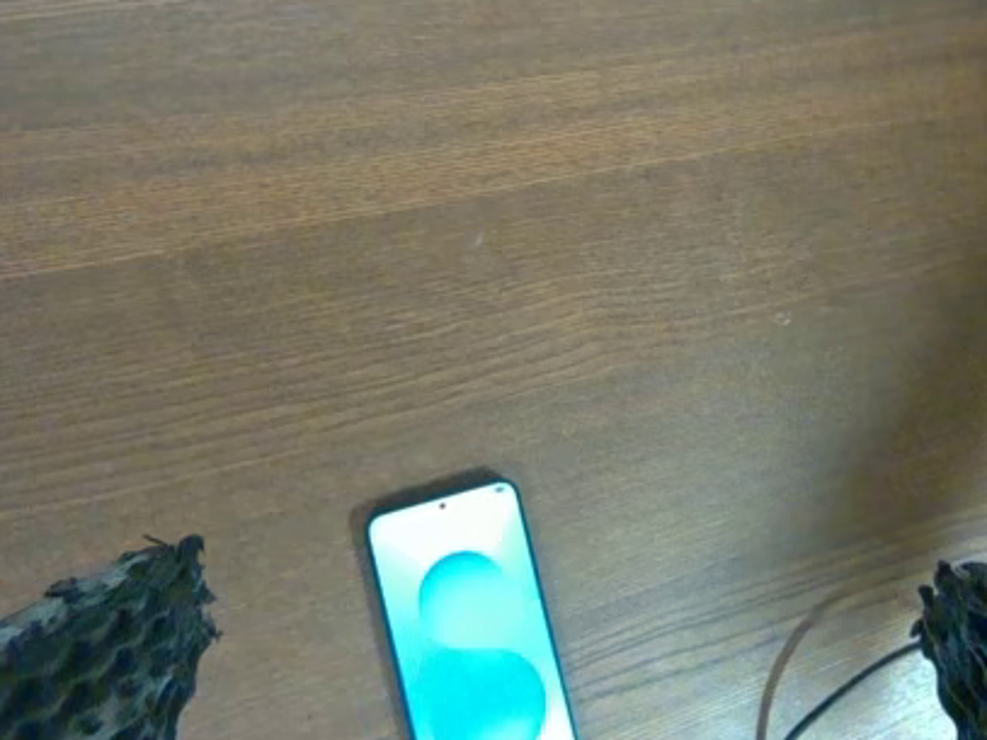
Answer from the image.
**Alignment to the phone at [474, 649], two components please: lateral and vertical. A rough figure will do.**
2 in to the left; 9 in down.

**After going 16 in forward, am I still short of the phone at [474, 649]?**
No.

